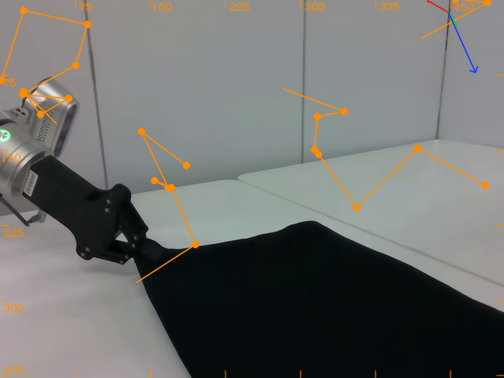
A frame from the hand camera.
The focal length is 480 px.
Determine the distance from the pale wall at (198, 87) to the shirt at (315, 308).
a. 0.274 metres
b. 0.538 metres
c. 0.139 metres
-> b.
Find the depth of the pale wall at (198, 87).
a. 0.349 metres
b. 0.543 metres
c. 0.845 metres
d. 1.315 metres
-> c.
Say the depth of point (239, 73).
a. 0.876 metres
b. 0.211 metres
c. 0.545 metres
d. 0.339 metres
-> a.
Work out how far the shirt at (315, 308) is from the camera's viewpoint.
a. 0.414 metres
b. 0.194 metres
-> a.
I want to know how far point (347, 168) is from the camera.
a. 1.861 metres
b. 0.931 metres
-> b.
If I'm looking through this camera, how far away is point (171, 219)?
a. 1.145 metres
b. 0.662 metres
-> b.
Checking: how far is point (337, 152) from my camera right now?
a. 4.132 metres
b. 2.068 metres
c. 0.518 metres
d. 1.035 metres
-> d.
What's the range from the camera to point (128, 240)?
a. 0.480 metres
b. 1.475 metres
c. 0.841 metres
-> a.
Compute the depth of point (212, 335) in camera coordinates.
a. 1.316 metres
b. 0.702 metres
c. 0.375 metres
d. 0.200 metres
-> c.
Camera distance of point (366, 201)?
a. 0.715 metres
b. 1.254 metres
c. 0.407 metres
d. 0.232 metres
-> a.
